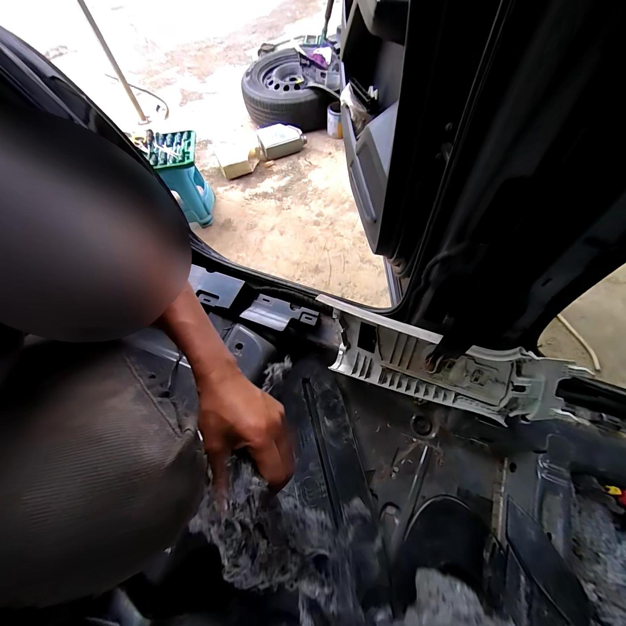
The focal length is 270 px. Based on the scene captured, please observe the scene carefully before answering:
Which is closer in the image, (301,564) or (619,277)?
(301,564)

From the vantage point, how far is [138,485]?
0.157 metres

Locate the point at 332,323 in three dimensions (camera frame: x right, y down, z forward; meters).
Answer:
(0.055, 0.031, 0.759)

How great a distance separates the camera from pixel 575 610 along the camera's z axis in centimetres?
47.3

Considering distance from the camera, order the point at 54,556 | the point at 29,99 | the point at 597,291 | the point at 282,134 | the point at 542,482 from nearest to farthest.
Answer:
the point at 54,556, the point at 29,99, the point at 542,482, the point at 597,291, the point at 282,134

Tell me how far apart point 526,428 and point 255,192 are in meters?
1.667

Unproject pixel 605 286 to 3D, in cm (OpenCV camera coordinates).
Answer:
(127.7, -11.4, 116.5)

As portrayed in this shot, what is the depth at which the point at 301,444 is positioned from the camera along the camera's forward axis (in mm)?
654

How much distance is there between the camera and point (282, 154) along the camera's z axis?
1749 millimetres

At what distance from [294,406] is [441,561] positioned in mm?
438

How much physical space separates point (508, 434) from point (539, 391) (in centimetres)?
17.1

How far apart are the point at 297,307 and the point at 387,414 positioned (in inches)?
14.92

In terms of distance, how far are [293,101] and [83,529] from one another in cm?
218.9

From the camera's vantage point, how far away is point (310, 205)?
157.9cm

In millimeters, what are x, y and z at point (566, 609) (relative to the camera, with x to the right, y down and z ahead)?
(444, 519, 468)

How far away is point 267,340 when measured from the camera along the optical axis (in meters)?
0.731

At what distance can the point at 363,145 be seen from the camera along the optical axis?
65.9 cm

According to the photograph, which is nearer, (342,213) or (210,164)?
(342,213)

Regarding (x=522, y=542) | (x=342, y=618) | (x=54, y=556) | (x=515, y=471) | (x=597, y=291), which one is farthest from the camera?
(x=597, y=291)

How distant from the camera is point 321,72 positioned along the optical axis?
5.608 ft

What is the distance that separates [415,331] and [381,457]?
34.3cm

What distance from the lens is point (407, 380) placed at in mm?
641

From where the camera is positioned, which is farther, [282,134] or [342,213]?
[282,134]
